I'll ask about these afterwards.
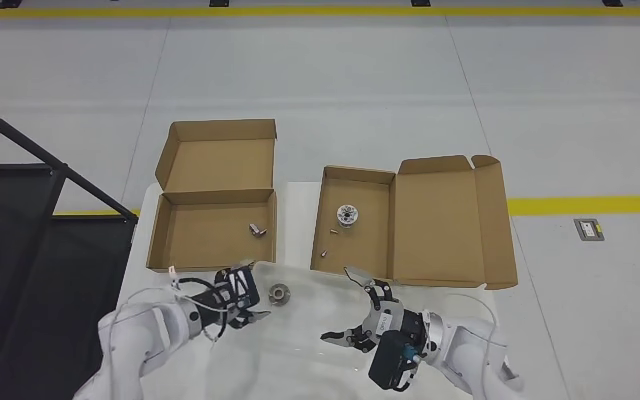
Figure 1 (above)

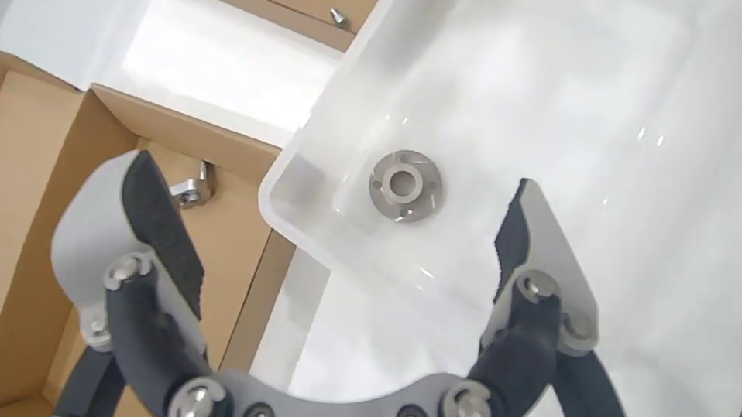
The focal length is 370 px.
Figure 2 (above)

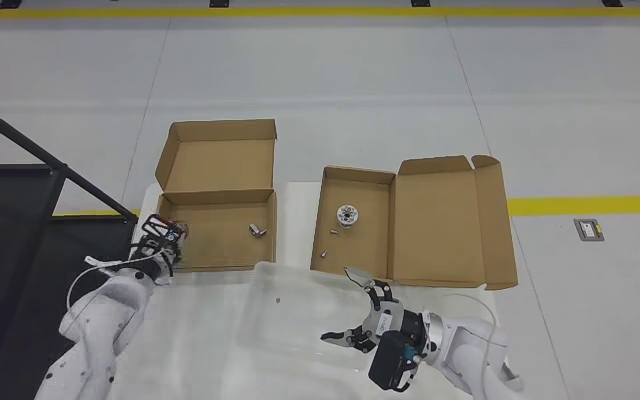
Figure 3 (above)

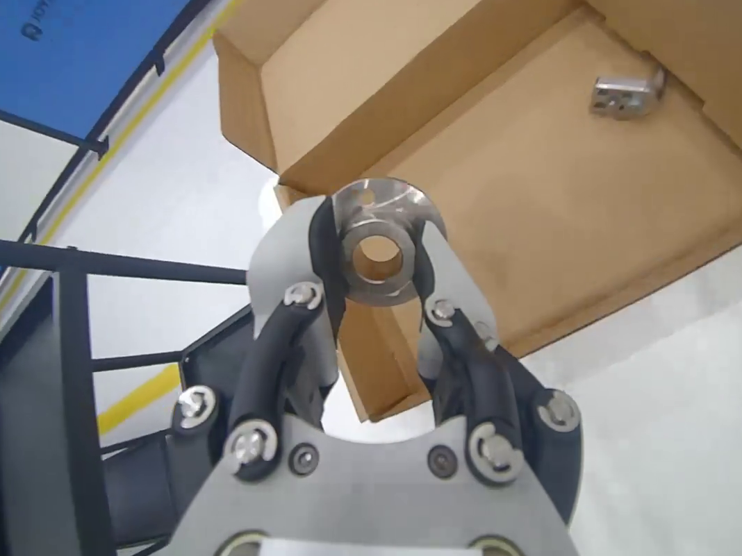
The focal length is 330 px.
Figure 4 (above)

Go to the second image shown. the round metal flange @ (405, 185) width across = 5 cm
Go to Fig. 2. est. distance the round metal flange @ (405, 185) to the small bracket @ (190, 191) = 18 cm
